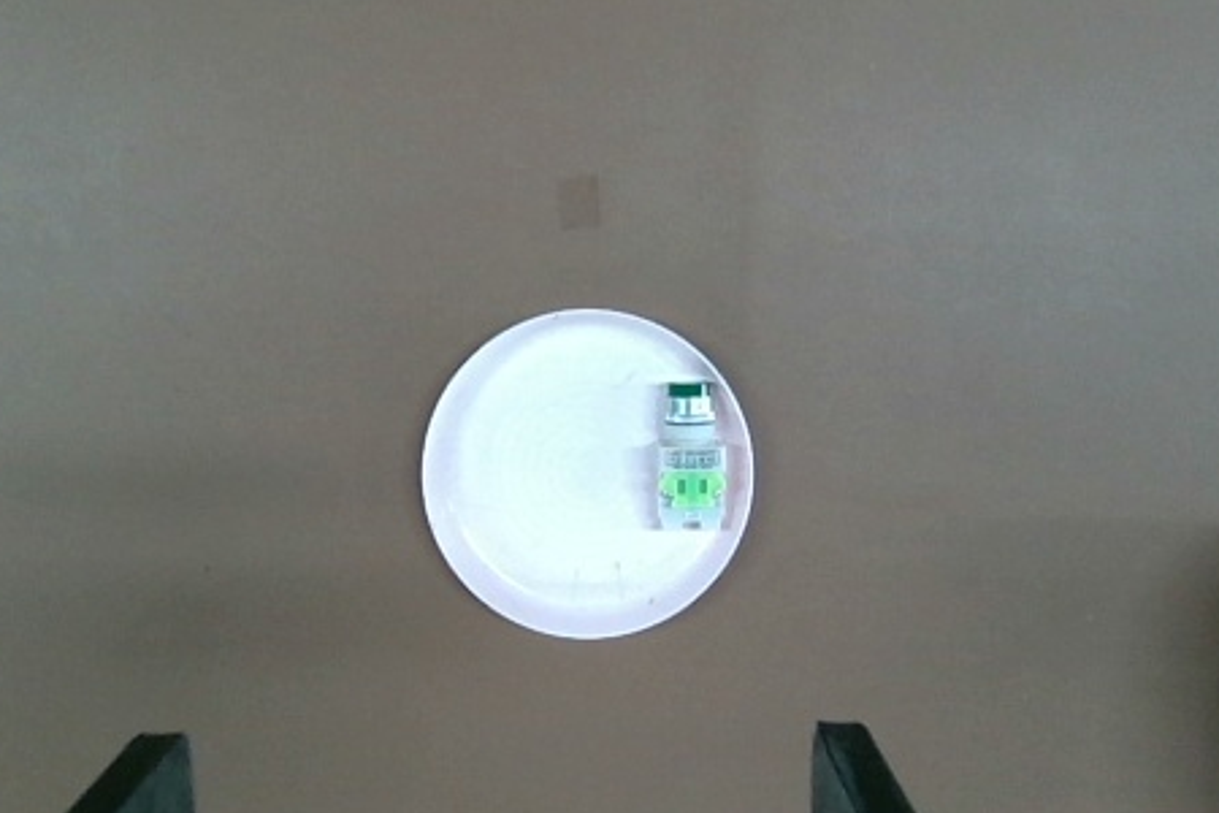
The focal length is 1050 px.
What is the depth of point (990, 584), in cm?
60.6
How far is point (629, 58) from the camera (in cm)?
59.5
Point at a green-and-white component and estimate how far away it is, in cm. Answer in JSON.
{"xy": [689, 451], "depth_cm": 57.5}
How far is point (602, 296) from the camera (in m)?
0.600
